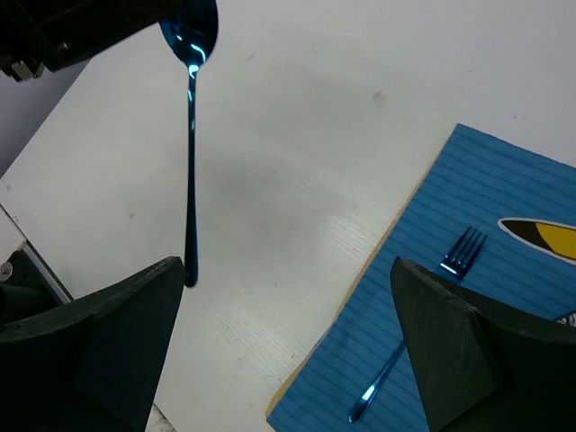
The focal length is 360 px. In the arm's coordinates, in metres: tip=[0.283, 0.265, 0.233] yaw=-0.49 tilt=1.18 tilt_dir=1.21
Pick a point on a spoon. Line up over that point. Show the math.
Spoon: pixel (191, 31)
Spot straight below the gripper: (357, 298)
Offset right in the picture ~ -0.064 m
Offset up in the picture ~ 0.150 m
Picture right, in the arm's axes = (cos(yaw), sin(yaw)) = (cos(-0.49), sin(-0.49)) = (0.882, -0.471)
Picture up, in the arm's axes = (-sin(yaw), cos(yaw)) = (0.471, 0.882)
Move = offset right * picture right + offset up * picture up = -0.064 * (0.882, -0.471) + 0.150 * (0.471, 0.882) = (0.014, 0.162) m
New position = tip + move = (0.283, 0.265) + (0.014, 0.162) = (0.297, 0.427) m
Length of the move = sqrt(0.014**2 + 0.162**2) = 0.163 m
Lined up before the move (within 0.02 m)? 0.163 >= 0.02, so no
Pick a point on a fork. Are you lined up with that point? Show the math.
Fork: pixel (454, 265)
Spot straight below the gripper: (357, 298)
Offset right in the picture ~ 0.093 m
Offset up in the picture ~ 0.028 m
Picture right, in the arm's axes = (cos(yaw), sin(yaw)) = (cos(-0.49), sin(-0.49)) = (0.882, -0.471)
Picture up, in the arm's axes = (-sin(yaw), cos(yaw)) = (0.471, 0.882)
Move = offset right * picture right + offset up * picture up = 0.093 * (0.882, -0.471) + 0.028 * (0.471, 0.882) = (0.095, -0.019) m
New position = tip + move = (0.283, 0.265) + (0.095, -0.019) = (0.378, 0.246) m
Length of the move = sqrt(0.095**2 + (-0.019)**2) = 0.097 m
Lined up (within 0.02 m)? 0.097 >= 0.02, so no
